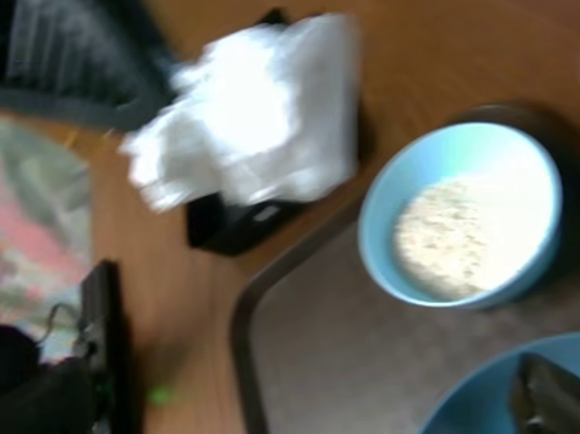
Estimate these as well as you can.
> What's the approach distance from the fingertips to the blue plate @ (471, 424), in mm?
about 105 mm
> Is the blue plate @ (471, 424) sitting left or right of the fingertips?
right
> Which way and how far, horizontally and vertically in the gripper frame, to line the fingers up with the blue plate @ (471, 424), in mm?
right by 92 mm, down by 123 mm
